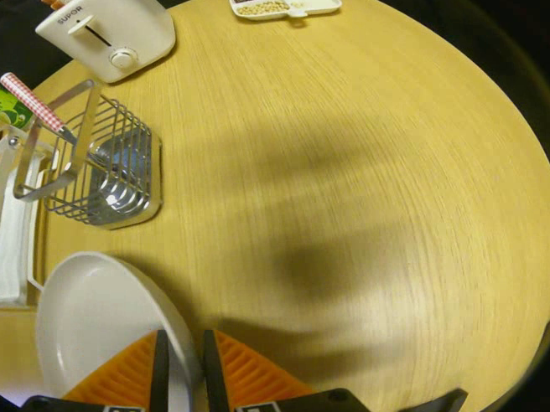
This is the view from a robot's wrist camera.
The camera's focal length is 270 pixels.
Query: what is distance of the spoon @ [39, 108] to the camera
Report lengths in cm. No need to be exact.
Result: about 15 cm
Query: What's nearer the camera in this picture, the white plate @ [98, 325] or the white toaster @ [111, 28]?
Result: the white plate
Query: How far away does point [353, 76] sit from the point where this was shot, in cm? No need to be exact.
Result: about 23 cm
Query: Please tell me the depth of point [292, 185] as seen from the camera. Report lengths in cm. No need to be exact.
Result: about 20 cm
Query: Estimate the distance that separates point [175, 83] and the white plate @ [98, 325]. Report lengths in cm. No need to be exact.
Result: about 30 cm
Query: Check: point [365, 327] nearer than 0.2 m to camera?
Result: yes
